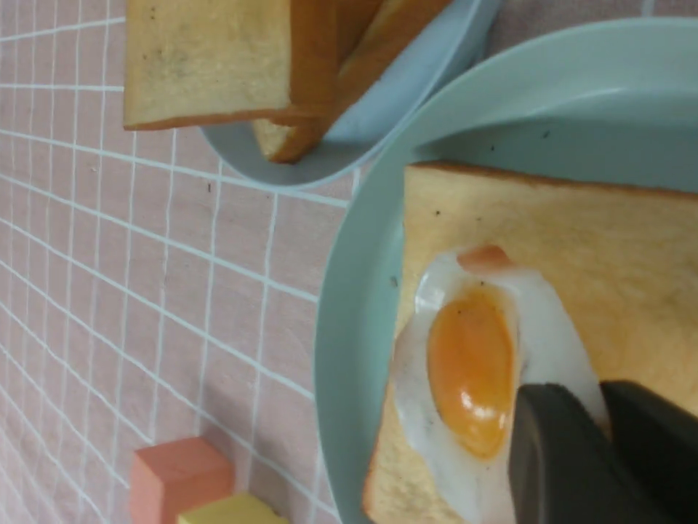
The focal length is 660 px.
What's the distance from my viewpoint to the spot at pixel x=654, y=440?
Approx. 9.3 centimetres

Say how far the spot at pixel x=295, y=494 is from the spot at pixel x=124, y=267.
Approx. 19.0 centimetres

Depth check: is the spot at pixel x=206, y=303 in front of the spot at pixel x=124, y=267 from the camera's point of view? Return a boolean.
True

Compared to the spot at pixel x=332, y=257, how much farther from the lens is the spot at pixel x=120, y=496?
Approx. 19.0 centimetres

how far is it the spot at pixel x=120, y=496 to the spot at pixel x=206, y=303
Approx. 17.1 centimetres

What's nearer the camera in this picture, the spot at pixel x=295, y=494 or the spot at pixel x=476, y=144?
The spot at pixel x=476, y=144

